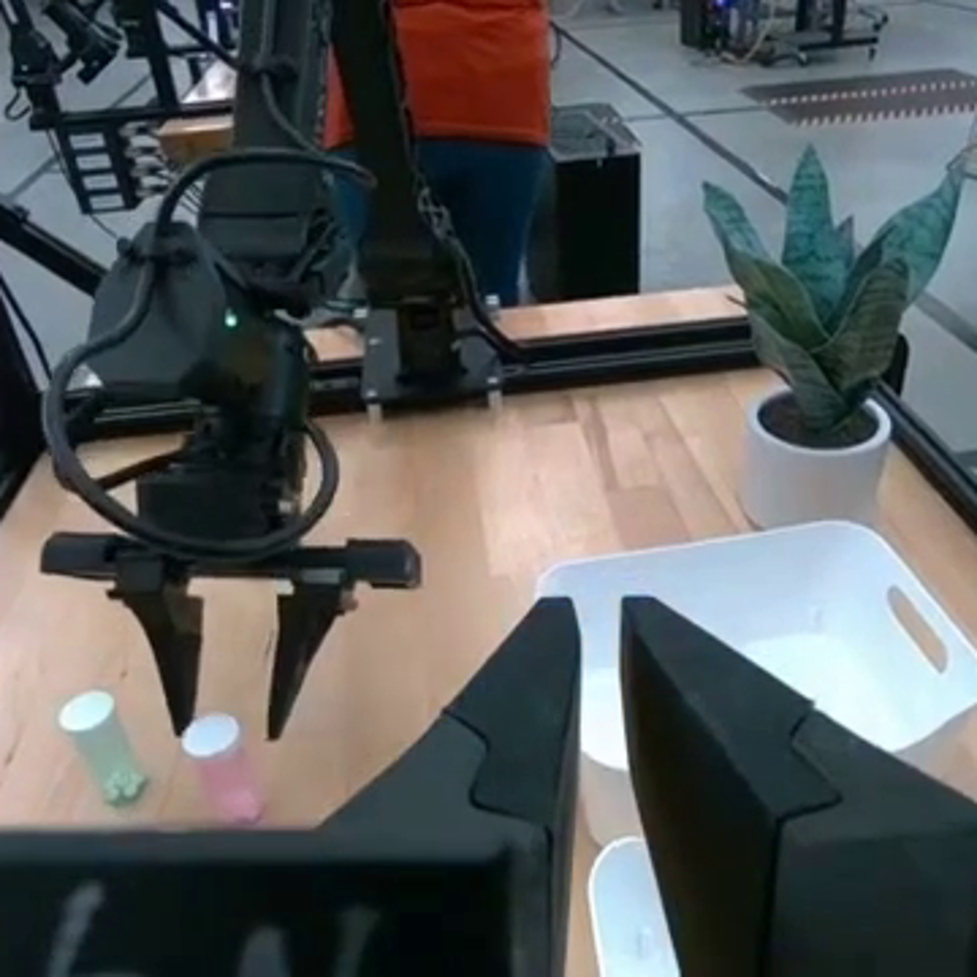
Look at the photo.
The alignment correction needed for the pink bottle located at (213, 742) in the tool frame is 15.9cm left and 20.6cm down.
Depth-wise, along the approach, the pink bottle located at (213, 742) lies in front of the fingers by 25.1cm.
